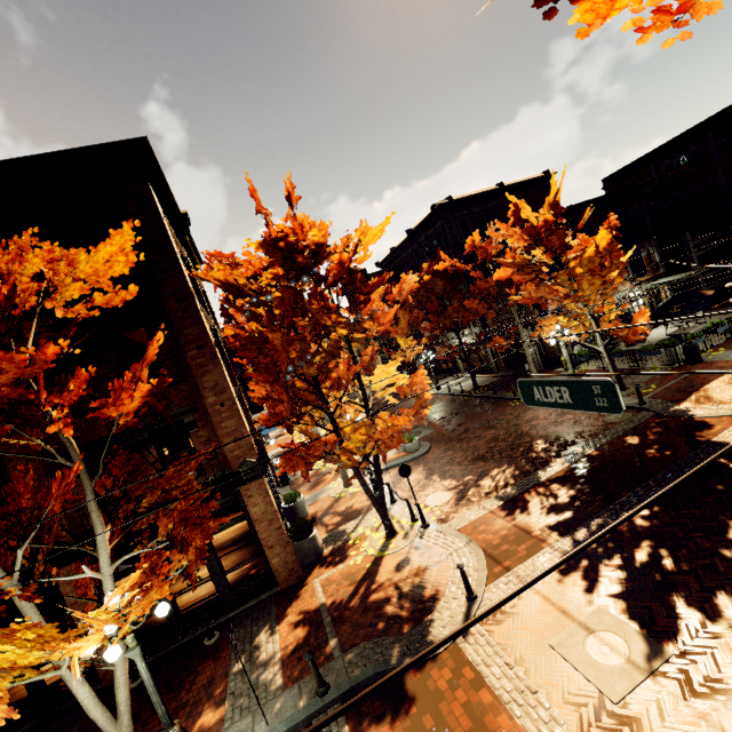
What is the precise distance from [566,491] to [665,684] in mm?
5957

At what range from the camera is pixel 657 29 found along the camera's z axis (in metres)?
2.71

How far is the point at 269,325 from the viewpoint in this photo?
10539mm

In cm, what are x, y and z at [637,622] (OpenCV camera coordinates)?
(492, 465, 663)

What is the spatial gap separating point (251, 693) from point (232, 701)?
42cm

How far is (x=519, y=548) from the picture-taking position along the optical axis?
31.4 ft

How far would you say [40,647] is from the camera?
6004 millimetres

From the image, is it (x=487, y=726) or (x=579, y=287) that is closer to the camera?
(x=487, y=726)

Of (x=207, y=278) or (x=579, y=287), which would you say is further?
(x=579, y=287)

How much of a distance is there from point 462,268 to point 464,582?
59.9ft

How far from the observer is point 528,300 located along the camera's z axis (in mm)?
16000

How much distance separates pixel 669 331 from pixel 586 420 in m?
13.9

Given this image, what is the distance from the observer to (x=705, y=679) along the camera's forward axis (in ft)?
17.9

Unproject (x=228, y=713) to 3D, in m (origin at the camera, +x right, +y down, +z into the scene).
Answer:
(-2.91, 7.34, 7.74)

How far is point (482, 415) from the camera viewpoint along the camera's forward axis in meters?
21.3

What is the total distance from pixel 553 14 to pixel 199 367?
1079 centimetres

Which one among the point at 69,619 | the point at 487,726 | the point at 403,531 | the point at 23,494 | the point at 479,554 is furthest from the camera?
the point at 69,619

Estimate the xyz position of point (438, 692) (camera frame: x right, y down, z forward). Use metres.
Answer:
(1.33, 5.98, 6.70)

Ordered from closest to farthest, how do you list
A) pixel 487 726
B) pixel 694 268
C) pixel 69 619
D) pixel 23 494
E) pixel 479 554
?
1. pixel 487 726
2. pixel 23 494
3. pixel 479 554
4. pixel 69 619
5. pixel 694 268

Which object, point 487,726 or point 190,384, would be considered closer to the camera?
point 487,726

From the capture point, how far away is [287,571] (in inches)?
450

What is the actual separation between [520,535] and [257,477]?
25.4 ft

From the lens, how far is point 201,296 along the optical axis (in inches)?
625
